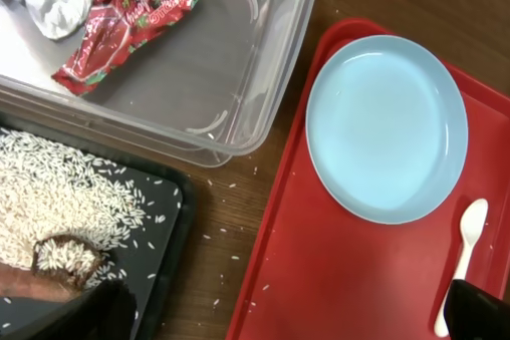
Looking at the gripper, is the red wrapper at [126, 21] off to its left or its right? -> left
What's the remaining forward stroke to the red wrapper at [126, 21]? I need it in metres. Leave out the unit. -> 0.207
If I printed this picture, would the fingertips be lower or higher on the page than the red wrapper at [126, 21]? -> lower
